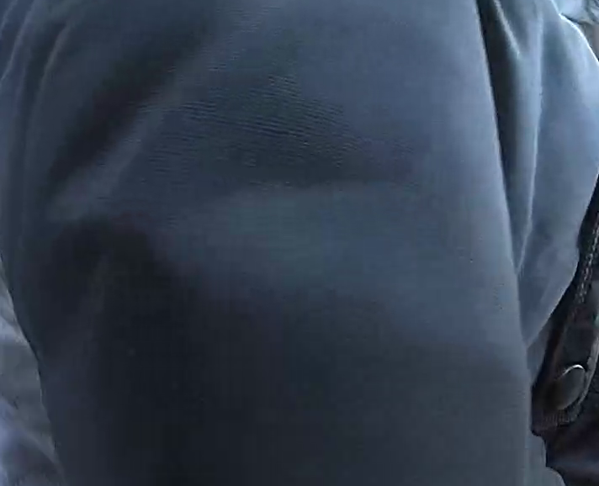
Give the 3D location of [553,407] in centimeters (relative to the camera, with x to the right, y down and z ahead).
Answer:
(7.6, 4.9, 13.6)

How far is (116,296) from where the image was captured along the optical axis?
63 millimetres

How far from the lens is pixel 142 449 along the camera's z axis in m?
0.062

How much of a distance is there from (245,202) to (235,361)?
0.019m

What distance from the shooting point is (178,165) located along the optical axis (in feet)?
0.211

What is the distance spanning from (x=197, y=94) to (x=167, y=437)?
44mm

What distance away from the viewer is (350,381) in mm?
60

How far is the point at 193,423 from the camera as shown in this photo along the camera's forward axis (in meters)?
0.061

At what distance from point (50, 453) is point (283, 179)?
0.131 m

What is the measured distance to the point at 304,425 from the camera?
5.9cm

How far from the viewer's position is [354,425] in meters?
0.059

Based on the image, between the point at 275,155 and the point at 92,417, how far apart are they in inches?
1.72

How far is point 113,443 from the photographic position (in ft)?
0.210

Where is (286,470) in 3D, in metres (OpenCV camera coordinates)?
(-0.002, 0.027, 0.058)

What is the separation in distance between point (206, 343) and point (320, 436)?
0.058ft

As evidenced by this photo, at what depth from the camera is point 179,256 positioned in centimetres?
6.1

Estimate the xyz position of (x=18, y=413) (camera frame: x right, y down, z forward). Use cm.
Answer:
(-8.9, 4.8, 13.7)
